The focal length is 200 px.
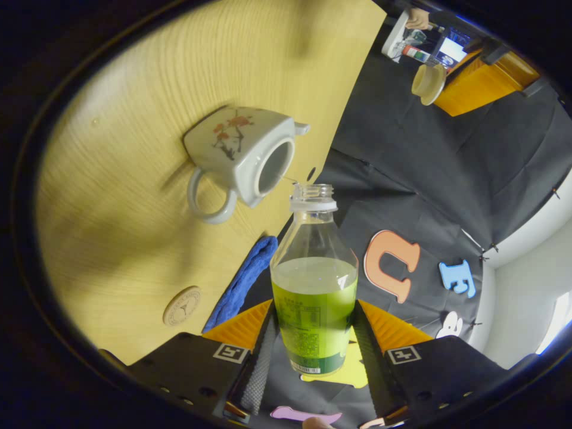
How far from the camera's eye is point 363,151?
89.6 cm

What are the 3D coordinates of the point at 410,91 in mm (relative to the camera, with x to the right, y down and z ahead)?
(580, -728, 612)

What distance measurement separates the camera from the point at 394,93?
629 mm

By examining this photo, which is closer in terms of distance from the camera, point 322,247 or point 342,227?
point 322,247

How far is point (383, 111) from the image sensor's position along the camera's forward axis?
0.677 m

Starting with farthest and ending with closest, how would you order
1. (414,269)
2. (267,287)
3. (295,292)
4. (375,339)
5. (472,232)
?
1. (472,232)
2. (414,269)
3. (267,287)
4. (295,292)
5. (375,339)

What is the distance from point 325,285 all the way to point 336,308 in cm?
2.2

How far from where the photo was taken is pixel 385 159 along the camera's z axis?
0.865m

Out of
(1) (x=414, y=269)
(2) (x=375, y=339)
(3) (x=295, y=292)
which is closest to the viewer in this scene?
(2) (x=375, y=339)

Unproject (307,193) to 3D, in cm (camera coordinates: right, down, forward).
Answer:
(1.4, -1.5, 12.3)

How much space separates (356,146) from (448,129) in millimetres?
546

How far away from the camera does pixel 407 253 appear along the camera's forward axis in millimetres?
737

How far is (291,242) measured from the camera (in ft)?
0.404

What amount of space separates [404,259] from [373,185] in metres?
0.456

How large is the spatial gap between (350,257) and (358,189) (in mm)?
833

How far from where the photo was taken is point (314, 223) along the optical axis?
12.1 cm

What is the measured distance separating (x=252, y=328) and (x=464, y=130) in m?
1.284

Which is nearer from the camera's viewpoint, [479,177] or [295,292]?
[295,292]

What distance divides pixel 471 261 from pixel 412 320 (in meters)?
0.754

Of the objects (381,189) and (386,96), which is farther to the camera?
(381,189)

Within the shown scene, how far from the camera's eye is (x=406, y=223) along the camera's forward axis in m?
0.810

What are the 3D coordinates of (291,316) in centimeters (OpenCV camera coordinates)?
(0.0, 7.8, 11.2)

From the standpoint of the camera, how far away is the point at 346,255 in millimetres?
116
